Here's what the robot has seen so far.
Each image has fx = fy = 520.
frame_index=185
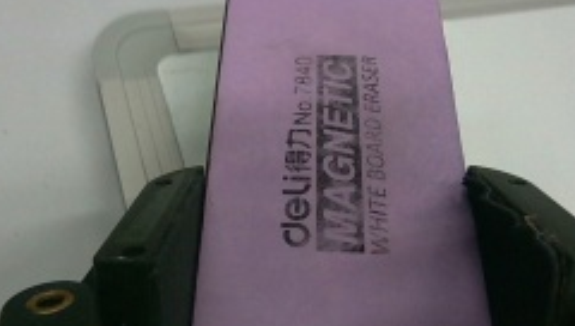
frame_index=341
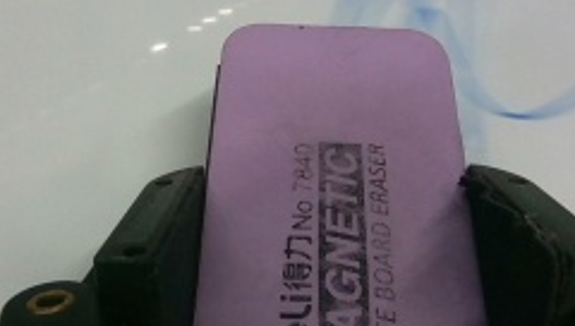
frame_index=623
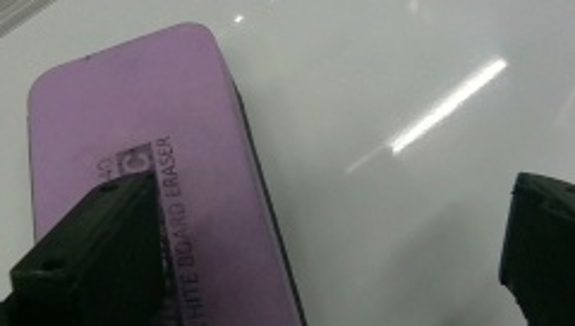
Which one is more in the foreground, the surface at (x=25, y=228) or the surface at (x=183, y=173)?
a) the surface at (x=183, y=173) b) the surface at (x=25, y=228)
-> a
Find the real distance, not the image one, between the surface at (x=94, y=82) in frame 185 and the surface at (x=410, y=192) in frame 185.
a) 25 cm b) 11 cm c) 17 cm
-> b
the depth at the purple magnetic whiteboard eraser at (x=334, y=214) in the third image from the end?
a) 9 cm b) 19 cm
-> a
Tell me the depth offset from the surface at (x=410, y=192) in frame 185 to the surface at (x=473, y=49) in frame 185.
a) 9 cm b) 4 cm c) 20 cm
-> a
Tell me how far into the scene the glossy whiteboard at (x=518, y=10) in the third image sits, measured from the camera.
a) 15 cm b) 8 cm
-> a
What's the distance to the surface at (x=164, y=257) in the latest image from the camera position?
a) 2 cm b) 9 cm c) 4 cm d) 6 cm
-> b
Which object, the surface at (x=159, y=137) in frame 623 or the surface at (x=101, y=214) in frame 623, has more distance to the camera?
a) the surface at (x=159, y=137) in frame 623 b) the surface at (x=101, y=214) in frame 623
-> a
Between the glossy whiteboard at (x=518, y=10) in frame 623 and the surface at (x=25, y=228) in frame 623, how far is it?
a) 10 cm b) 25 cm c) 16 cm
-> c
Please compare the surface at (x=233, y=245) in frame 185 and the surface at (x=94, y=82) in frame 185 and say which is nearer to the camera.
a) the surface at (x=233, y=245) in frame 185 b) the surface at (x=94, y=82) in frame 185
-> a
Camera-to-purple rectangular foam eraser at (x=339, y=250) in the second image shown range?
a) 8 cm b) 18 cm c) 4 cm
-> a
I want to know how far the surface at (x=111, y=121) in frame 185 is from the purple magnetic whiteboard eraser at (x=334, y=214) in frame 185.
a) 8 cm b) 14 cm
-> a
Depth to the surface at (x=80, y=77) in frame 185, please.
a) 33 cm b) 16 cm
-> b
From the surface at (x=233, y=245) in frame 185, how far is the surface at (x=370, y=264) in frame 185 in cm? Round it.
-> 2 cm
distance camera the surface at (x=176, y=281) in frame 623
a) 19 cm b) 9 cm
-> b
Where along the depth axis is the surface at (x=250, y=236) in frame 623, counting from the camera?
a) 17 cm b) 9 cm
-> b
